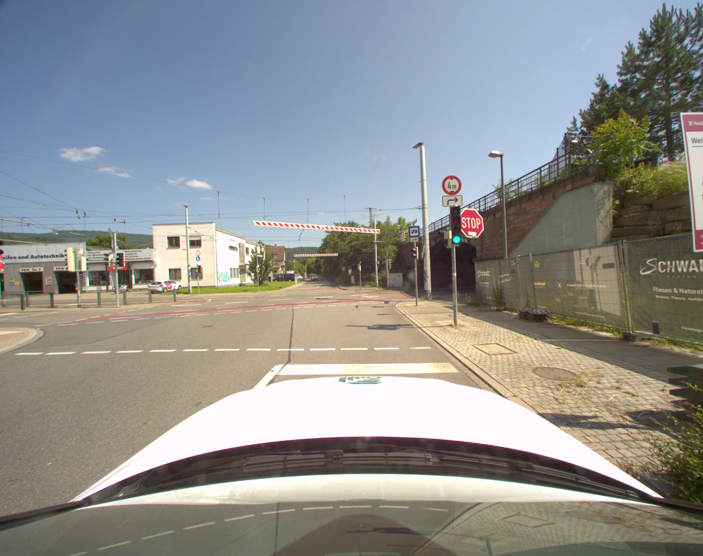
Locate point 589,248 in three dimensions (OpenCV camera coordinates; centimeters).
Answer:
(538, -64, 607)

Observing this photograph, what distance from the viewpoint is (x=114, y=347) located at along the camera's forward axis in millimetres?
6106

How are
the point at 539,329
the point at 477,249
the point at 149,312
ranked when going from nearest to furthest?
the point at 539,329 → the point at 149,312 → the point at 477,249

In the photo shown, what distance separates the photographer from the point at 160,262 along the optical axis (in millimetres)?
35031

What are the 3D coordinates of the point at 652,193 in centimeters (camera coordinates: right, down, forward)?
(1107, -304, 981)

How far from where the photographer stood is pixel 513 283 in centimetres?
923

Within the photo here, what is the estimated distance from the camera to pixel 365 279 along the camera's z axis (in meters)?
36.8

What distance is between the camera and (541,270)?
7.75 m

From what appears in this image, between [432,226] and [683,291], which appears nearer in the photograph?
[683,291]

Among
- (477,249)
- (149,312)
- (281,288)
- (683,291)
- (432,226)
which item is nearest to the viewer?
(683,291)

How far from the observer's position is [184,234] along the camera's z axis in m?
35.0

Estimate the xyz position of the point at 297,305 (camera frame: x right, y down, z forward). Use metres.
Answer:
(-3.32, 1.62, 14.77)

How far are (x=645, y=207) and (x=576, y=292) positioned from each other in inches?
284

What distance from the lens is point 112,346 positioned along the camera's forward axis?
6.29 meters

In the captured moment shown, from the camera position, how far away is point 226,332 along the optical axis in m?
7.59

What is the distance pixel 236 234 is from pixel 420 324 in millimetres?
40552

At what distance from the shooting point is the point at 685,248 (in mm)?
2330

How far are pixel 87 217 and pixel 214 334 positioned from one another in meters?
18.7

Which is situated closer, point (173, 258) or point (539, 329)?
point (539, 329)

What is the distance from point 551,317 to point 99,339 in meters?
12.8

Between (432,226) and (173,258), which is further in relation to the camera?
(173,258)

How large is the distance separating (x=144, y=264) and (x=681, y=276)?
1790 inches

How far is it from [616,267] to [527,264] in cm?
293
